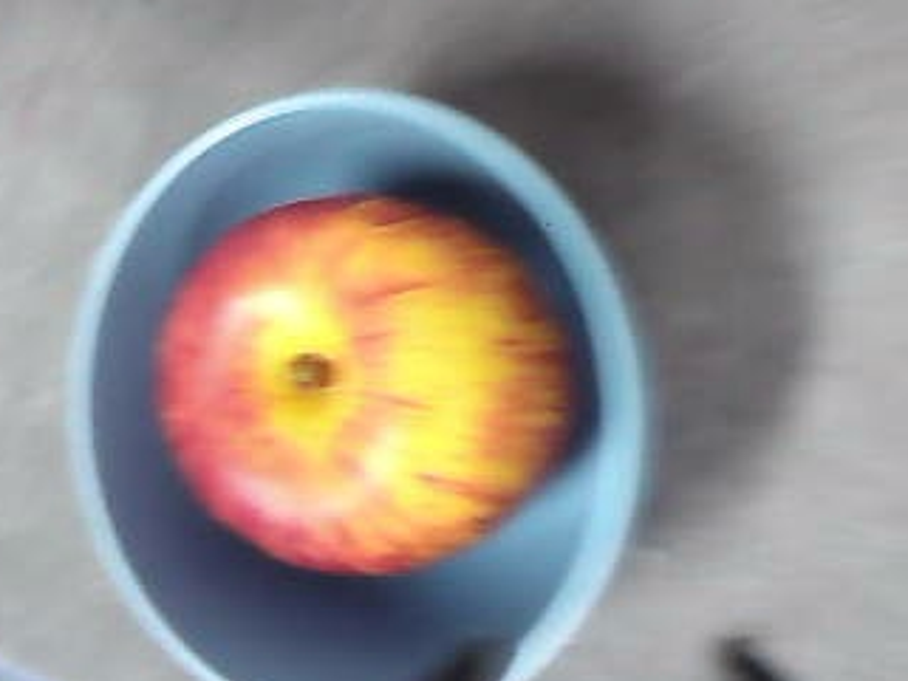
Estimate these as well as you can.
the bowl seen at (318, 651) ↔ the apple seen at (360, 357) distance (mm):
71
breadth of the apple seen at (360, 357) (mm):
78
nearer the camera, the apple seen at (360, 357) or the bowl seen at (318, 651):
apple
